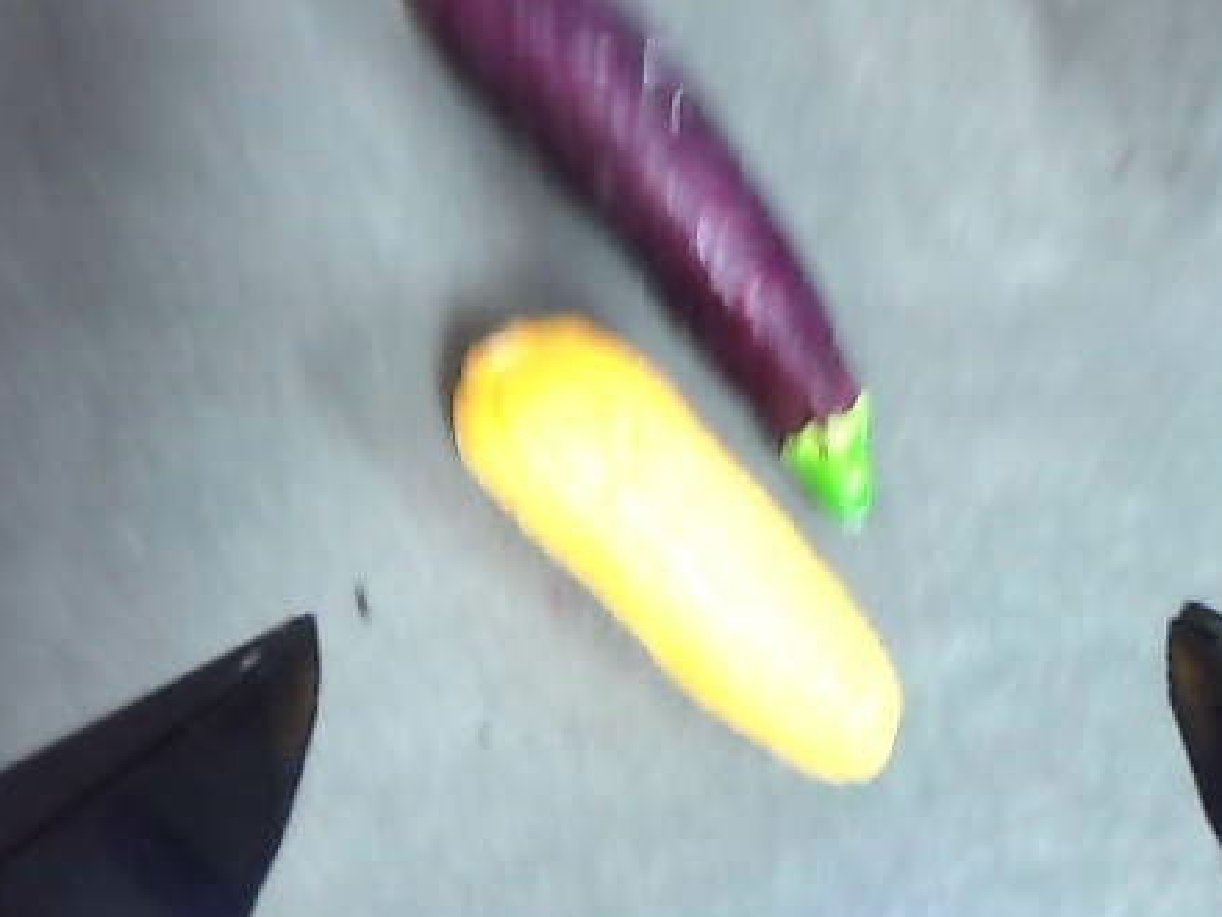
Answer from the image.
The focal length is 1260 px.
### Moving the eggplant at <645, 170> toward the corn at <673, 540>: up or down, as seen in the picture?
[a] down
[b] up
[a] down

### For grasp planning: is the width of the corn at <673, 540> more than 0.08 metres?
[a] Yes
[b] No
[b] No

